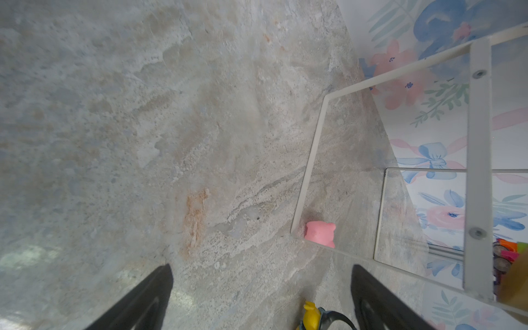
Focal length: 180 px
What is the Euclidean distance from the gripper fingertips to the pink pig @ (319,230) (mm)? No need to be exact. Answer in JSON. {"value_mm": 165}
